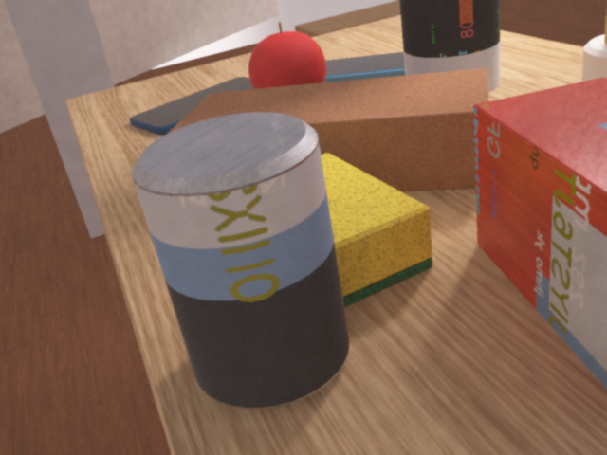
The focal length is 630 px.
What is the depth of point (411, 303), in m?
0.320
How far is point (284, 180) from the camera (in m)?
0.224
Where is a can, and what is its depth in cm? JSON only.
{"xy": [248, 255], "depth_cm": 23.0}
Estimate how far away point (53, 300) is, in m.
2.021
